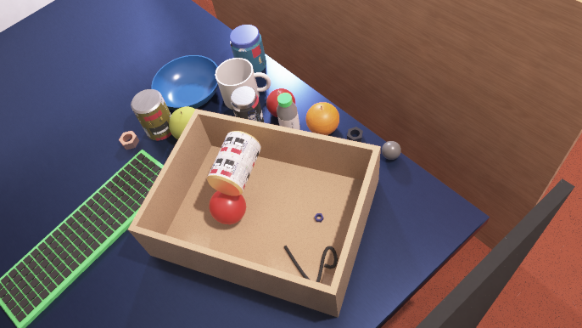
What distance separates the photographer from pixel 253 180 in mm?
1056

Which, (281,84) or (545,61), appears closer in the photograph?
(545,61)

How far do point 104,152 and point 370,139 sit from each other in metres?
0.633

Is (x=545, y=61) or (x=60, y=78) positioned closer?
(x=545, y=61)

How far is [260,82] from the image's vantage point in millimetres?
1220

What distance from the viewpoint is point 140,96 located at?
1090mm

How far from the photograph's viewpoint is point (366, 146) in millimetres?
930

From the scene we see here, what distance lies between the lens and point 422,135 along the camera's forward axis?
56.67 inches

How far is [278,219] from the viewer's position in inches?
39.20

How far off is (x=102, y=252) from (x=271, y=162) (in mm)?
410

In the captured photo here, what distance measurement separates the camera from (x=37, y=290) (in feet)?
3.122

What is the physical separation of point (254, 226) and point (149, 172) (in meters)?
0.282

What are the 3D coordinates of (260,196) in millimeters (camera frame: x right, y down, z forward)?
(-66, 70, 1031)

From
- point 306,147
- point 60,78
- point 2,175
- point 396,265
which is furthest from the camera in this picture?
point 60,78

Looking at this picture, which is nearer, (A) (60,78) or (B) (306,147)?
(B) (306,147)

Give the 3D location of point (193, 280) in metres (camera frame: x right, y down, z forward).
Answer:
(-0.191, 0.230, 0.945)

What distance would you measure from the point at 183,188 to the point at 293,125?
27.8cm

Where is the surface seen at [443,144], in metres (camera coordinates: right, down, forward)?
(0.427, -0.056, 1.388)

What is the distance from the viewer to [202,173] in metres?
1.081

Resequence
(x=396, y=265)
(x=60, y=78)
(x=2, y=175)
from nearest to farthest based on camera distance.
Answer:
(x=396, y=265)
(x=2, y=175)
(x=60, y=78)

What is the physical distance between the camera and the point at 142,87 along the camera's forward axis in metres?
1.262

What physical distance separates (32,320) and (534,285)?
134.1 cm

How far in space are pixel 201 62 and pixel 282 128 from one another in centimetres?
38.9
